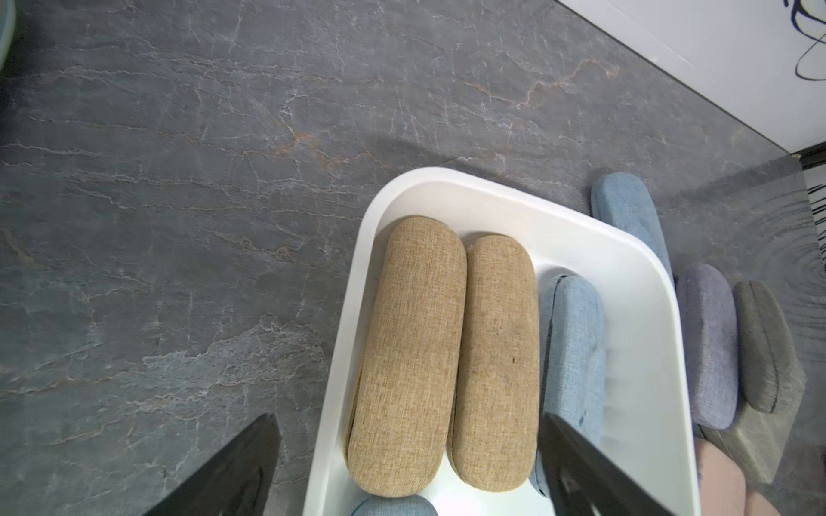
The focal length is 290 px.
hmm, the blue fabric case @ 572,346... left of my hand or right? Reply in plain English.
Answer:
Measured against the claw, the blue fabric case @ 572,346 lies right.
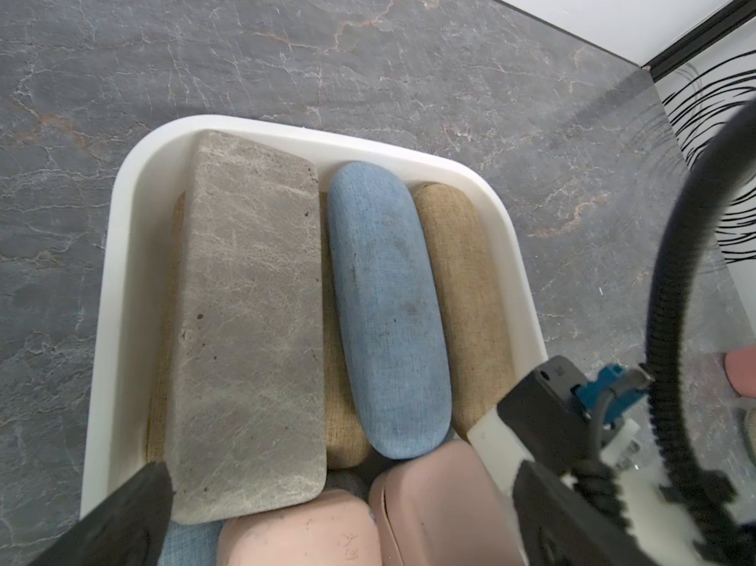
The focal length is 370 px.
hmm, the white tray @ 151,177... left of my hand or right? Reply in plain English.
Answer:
Measured against the claw, the white tray @ 151,177 lies left.
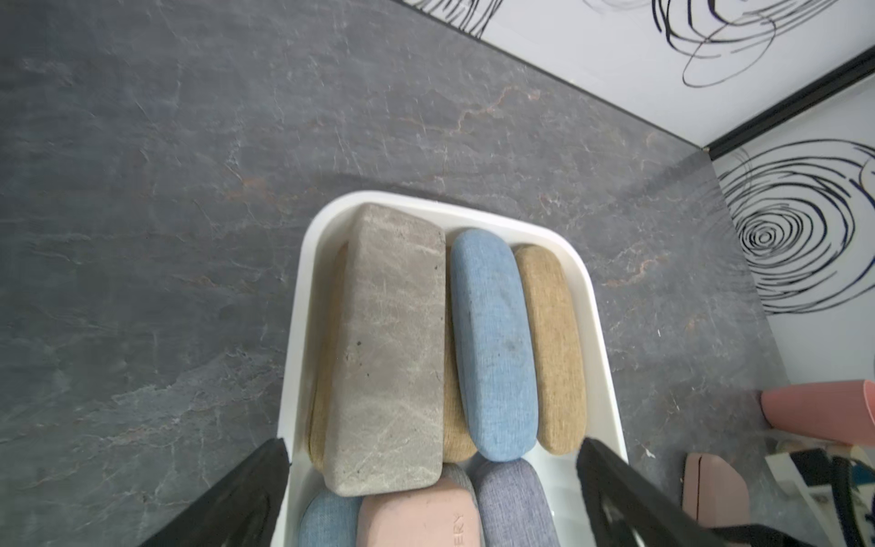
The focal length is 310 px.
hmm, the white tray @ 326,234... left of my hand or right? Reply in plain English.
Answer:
Measured against the claw, the white tray @ 326,234 lies left.
